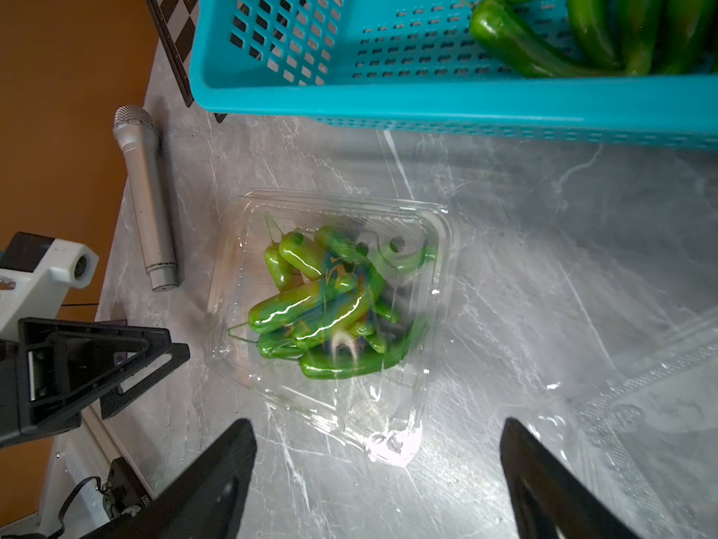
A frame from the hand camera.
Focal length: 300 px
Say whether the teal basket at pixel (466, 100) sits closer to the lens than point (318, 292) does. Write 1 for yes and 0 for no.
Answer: 1
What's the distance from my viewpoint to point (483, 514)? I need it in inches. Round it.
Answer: 7 inches.
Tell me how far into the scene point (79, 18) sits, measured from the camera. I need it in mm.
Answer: 415 millimeters.
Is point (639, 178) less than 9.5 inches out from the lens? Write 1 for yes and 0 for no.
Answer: 1
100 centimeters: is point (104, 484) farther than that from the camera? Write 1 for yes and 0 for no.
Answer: 0
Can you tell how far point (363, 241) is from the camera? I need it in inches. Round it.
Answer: 10 inches.
